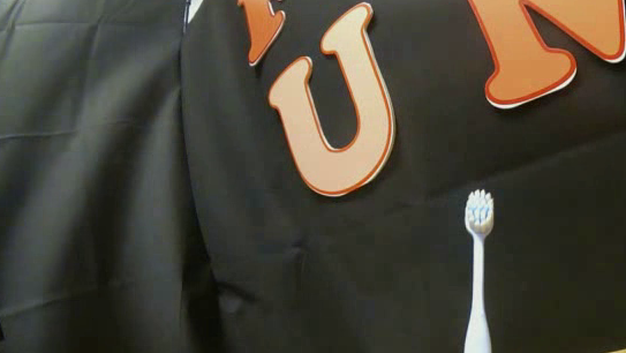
Input: Which lies at a shorter distance from the camera: pixel (x=391, y=134) or pixel (x=322, y=217)?
Output: pixel (x=391, y=134)
Input: Who's closer to the camera, pixel (x=338, y=286) or pixel (x=577, y=19)?
Output: pixel (x=577, y=19)
Input: Tell me if pixel (x=521, y=155) is beyond 800 millimetres from the camera. Reply YES or NO.
Output: NO
Input: Work out how far pixel (x=349, y=67) is from the camera's viewpoint.
Output: 596 millimetres
Input: Give me the depth of pixel (x=295, y=306).
Output: 756 millimetres
